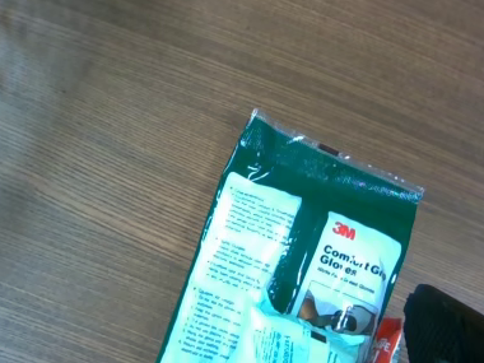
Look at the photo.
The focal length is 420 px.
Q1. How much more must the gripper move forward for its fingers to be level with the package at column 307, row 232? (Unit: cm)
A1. Approx. 15.2 centimetres.

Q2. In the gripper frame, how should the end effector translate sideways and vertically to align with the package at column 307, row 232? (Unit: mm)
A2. Right by 76 millimetres / down by 85 millimetres.

